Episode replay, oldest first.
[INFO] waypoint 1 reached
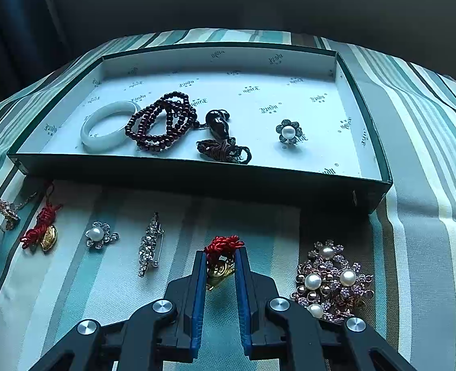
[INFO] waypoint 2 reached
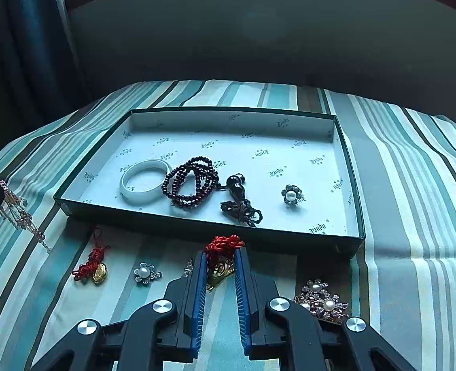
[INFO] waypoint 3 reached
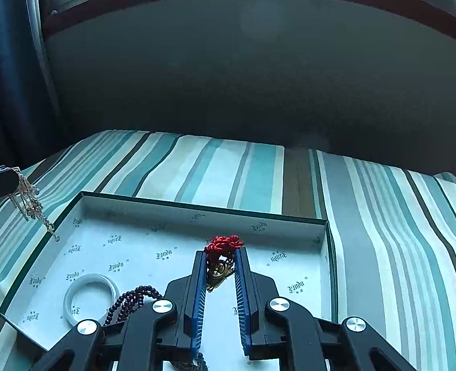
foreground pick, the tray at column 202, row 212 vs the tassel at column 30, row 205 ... tassel
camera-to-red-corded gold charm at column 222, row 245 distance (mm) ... 124
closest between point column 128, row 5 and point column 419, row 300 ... point column 419, row 300
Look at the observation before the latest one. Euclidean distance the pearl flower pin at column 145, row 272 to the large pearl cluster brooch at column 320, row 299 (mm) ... 152
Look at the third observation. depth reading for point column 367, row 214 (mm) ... 334
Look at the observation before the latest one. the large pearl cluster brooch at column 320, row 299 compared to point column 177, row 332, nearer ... point column 177, row 332
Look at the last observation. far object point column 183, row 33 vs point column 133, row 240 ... point column 183, row 33
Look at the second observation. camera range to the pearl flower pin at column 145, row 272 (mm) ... 203
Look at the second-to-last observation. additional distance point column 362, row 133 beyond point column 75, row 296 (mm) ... 192
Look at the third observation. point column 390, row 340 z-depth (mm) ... 172
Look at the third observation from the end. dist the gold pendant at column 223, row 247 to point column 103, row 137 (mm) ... 158
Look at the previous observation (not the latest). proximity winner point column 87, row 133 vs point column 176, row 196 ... point column 176, row 196
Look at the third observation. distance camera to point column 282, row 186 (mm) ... 381
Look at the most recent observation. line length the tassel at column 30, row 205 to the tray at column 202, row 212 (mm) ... 188
